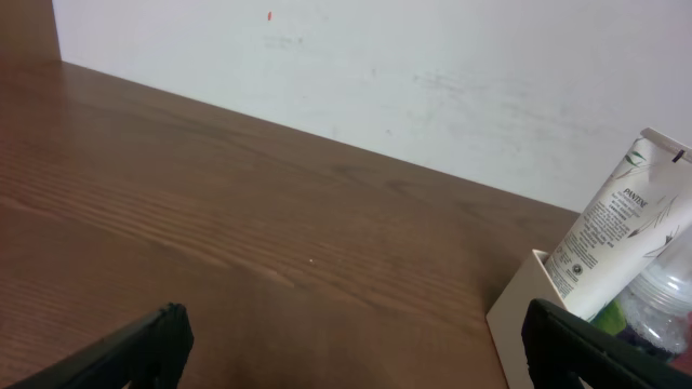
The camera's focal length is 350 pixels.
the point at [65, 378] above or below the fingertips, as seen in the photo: below
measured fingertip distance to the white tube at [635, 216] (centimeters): 24.5
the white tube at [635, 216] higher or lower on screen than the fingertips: higher
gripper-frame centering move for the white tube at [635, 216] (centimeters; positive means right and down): [19.7, 4.6]
